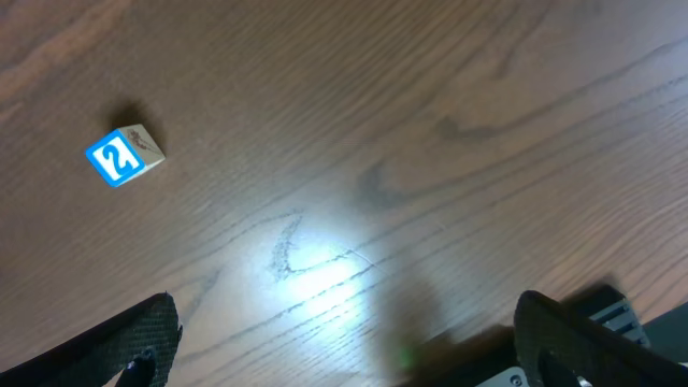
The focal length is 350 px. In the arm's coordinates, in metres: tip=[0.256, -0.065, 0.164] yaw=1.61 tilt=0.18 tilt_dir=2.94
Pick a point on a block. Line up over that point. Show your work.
Block: at (125, 154)
Going straight down, the gripper lands at: (332, 179)
Offset right in the image ≈ -0.136 m
Offset up in the image ≈ 0.024 m
Image right, in the arm's axes = (cos(yaw), sin(yaw)) = (cos(1.61), sin(1.61)) = (-0.039, 0.999)
Image up, in the arm's axes = (-sin(yaw), cos(yaw)) = (-0.999, -0.039)
Move = offset right · image right + offset up · image up = -0.136 · (-0.039, 0.999) + 0.024 · (-0.999, -0.039) = (-0.019, -0.137) m
Target = tip + move = (0.256, -0.065) + (-0.019, -0.137) = (0.237, -0.202) m
Length of the move = √((-0.019)² + (-0.137)²) = 0.138 m
Lined up before moving (within 0.02 m)? 0.138 ≥ 0.02, so no
